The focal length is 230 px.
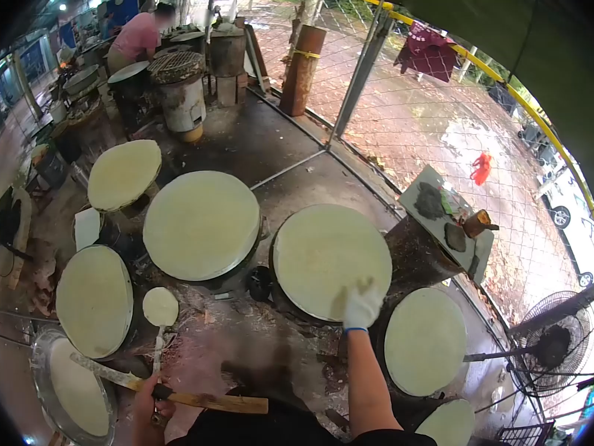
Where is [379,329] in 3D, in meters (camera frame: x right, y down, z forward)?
(0.264, 0.340, 0.640)

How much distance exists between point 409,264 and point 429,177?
38.4 cm

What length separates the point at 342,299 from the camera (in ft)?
2.097

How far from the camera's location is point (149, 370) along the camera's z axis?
93.5 cm

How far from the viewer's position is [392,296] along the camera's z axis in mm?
765

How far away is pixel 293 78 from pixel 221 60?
0.784 meters

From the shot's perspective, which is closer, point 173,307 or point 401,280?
point 173,307

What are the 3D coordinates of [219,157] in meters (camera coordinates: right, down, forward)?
(-0.693, -0.593, 1.910)

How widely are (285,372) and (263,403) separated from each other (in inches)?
40.60

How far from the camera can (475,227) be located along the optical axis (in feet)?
2.267

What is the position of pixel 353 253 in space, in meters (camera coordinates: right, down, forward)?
(0.184, 0.099, 0.719)

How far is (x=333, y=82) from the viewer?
3.290 metres

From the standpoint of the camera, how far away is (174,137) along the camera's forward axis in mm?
1989

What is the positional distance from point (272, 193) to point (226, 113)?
121.7cm

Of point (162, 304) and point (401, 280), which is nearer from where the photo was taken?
point (162, 304)

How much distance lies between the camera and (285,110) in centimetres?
227.7

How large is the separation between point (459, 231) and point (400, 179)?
161.6cm

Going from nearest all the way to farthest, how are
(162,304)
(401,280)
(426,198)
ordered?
1. (162,304)
2. (426,198)
3. (401,280)

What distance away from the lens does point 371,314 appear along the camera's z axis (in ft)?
1.673

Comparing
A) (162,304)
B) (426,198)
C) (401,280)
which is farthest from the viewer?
(401,280)

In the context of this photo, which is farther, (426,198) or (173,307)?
(426,198)

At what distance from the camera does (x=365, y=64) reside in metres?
1.626

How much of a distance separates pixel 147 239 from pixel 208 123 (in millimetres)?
1929
